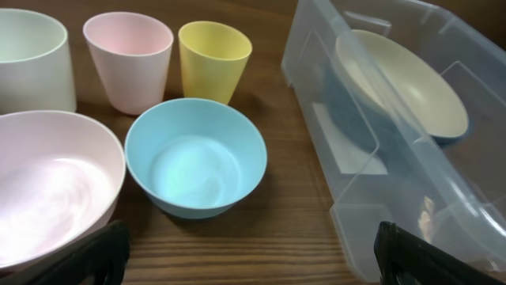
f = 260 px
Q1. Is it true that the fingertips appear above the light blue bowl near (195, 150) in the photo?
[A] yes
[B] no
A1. [B]

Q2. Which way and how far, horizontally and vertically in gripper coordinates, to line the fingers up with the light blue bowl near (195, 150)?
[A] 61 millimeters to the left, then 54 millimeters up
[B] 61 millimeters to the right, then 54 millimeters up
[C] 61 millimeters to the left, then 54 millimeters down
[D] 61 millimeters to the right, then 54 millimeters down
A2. [C]

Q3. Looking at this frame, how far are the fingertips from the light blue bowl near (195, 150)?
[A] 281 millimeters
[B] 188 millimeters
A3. [B]

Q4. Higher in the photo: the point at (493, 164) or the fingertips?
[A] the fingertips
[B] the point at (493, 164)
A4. [B]

